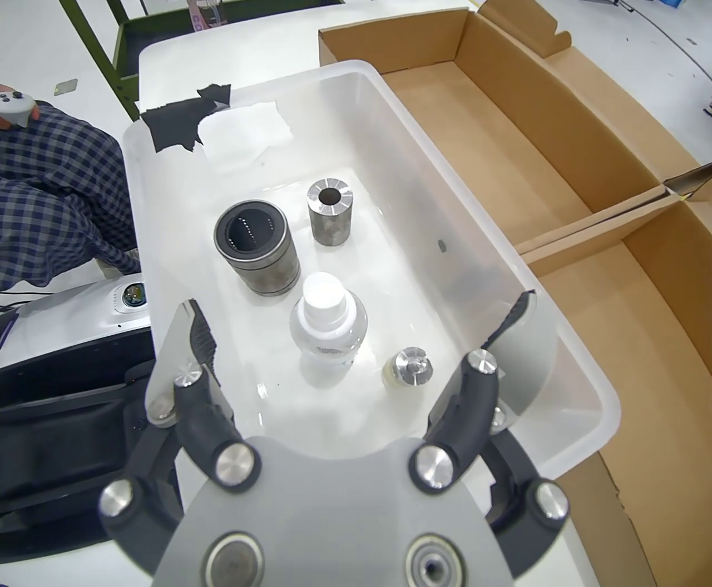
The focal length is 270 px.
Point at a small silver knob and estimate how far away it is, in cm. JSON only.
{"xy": [410, 368], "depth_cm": 17.1}
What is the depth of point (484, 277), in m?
0.163
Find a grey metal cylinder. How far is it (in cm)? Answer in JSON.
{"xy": [331, 215], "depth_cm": 21.1}
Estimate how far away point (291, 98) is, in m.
0.210
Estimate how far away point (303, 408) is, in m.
0.205
